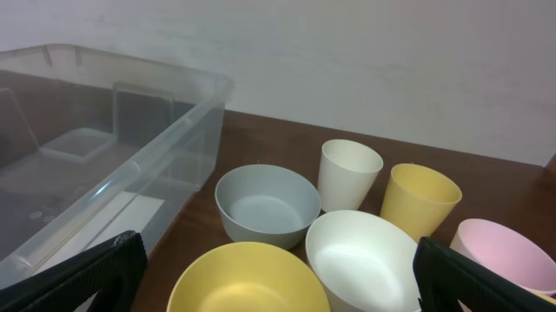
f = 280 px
From the wrist camera view, how far is the grey bowl at (267,198) from the fingertips? (Unit: inches) Round it.
Answer:
11
If the end effector should aim straight at the yellow bowl at (248,277), what in-plane move is needed? (Unit: inches) Round it.
Answer:
1 to the left and 6 down
Is the yellow cup at (412,207) positioned less than 4 inches from the arm's fingertips? Return a boolean.
Answer:
False
